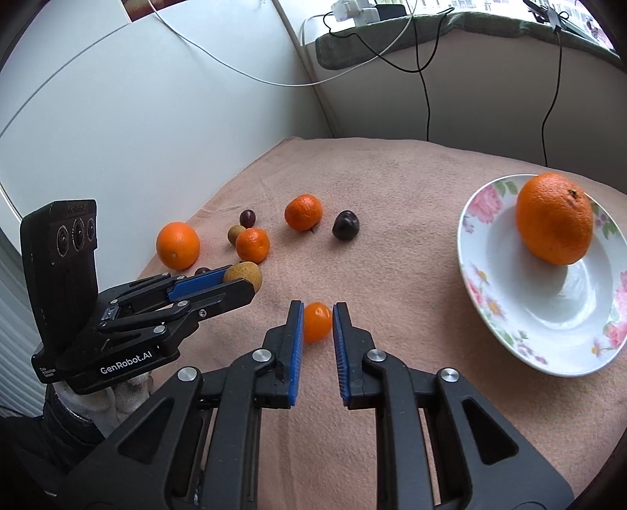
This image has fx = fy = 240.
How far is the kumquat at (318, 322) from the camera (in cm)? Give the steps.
Actual span ≈ 2.9 cm
Edges: (318, 301), (318, 342)
Span in the image = 342 − 301 = 41 px
Depth = focal length × actual span / span in the image = 240 × 2.9 / 41 = 17.0 cm
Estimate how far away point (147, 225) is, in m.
0.317
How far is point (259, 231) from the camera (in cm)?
24.6
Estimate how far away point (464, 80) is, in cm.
26.5
